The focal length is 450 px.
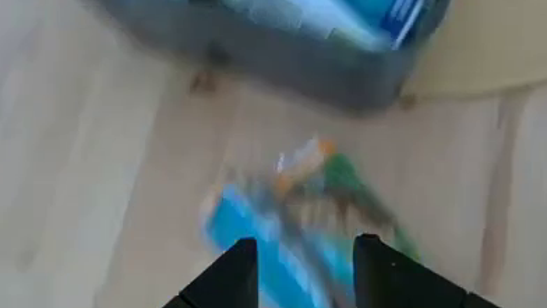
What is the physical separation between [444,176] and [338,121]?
63 mm

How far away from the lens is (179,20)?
23.6 cm

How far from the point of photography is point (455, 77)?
253 millimetres

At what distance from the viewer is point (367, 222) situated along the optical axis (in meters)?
0.22

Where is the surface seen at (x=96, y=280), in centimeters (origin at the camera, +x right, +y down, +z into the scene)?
(-10.0, 7.2, 24.9)

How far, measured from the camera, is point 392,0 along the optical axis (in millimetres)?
233

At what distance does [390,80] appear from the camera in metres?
0.23

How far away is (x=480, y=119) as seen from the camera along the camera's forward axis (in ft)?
0.80

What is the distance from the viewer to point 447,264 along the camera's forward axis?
226mm

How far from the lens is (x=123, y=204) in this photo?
25.9 cm

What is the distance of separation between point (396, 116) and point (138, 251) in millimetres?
162

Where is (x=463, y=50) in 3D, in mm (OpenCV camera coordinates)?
(106, -58, 257)

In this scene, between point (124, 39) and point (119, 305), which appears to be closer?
point (119, 305)

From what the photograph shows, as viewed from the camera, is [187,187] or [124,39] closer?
[187,187]

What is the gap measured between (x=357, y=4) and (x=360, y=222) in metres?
0.11

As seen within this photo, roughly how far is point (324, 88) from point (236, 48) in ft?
0.18

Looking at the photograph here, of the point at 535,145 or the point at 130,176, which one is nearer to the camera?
the point at 535,145

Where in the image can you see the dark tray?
(271, 0)
